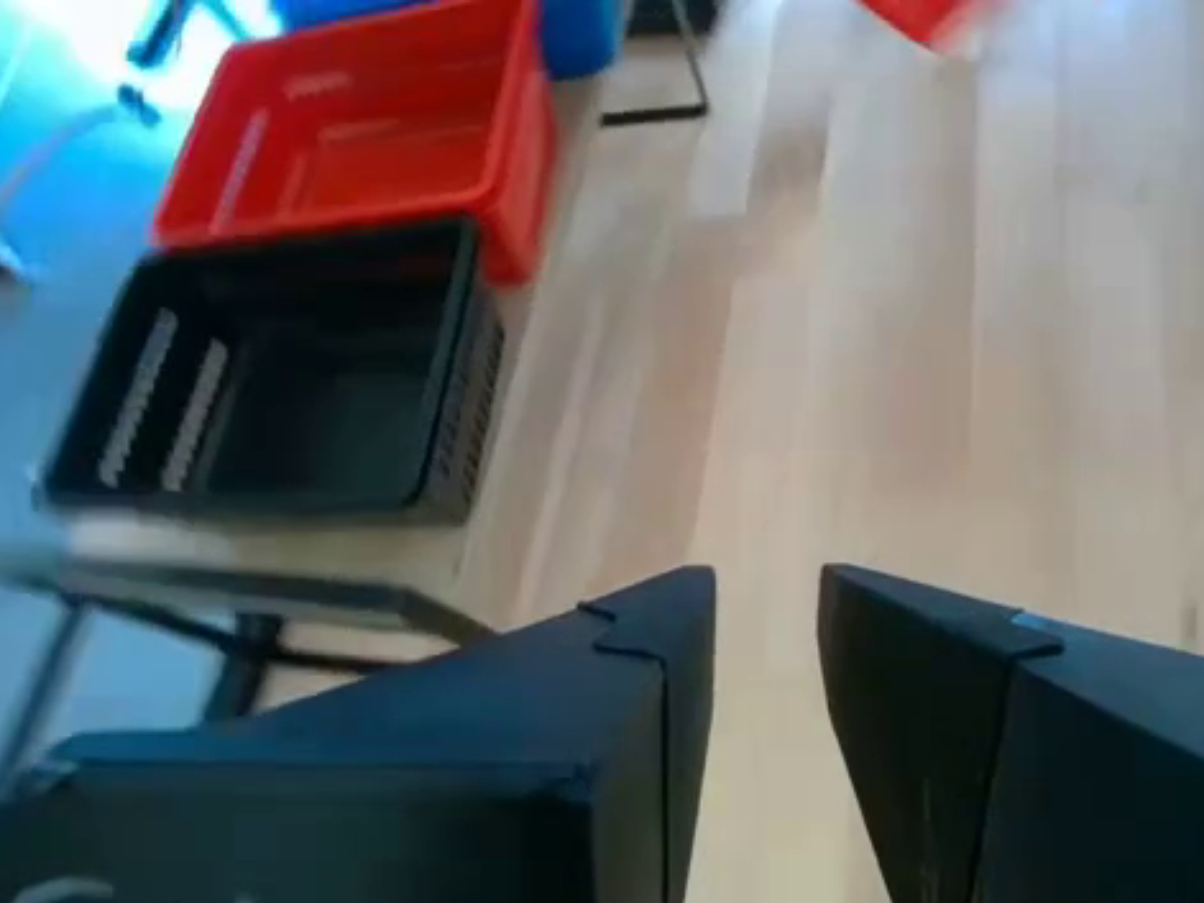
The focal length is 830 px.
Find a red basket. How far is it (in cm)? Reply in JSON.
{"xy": [374, 118], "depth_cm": 41.0}
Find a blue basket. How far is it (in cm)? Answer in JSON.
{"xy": [591, 49], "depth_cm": 40.0}
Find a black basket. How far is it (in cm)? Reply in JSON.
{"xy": [290, 387], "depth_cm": 35.3}
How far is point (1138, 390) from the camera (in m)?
0.436
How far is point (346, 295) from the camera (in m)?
0.335
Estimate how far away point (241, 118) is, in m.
0.377
